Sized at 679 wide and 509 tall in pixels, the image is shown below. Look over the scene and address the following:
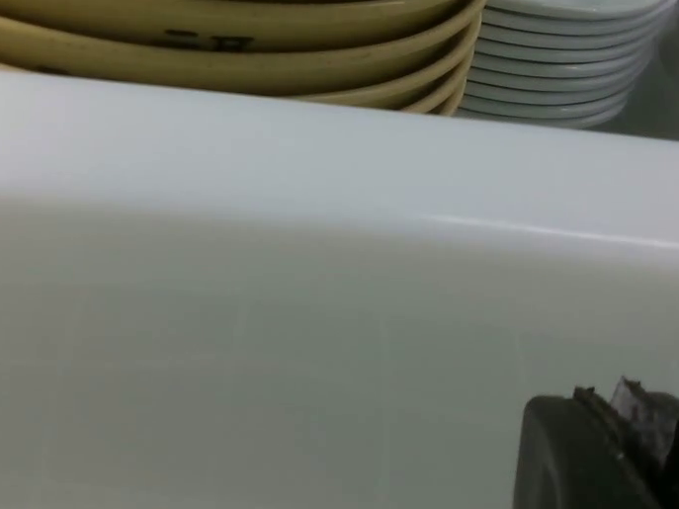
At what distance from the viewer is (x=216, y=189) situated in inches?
5.04

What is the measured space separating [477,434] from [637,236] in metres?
0.063

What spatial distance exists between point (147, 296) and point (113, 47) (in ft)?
0.228

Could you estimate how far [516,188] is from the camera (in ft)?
0.454

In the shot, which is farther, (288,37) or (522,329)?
(288,37)

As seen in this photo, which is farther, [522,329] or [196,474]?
[196,474]

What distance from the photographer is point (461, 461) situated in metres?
0.195

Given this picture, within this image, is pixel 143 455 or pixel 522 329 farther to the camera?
pixel 143 455

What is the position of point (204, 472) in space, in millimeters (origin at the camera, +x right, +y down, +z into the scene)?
(-32, 51, 208)

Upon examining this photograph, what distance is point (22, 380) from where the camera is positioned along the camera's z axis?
0.565ft

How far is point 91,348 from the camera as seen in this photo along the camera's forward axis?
16.0 centimetres

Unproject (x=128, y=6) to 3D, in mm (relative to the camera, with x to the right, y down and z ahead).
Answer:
(-44, -52, 183)

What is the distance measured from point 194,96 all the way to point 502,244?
54 mm

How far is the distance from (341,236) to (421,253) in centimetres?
1.2

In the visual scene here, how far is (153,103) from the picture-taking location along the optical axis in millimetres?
140

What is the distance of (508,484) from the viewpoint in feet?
0.672

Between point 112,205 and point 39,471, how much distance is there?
11.1 centimetres

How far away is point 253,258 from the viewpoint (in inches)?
5.25

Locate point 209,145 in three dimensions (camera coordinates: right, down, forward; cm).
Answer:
(-2.0, -1.7, 13.5)

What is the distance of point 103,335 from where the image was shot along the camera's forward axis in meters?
0.156

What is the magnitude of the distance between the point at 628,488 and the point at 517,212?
5.0 cm
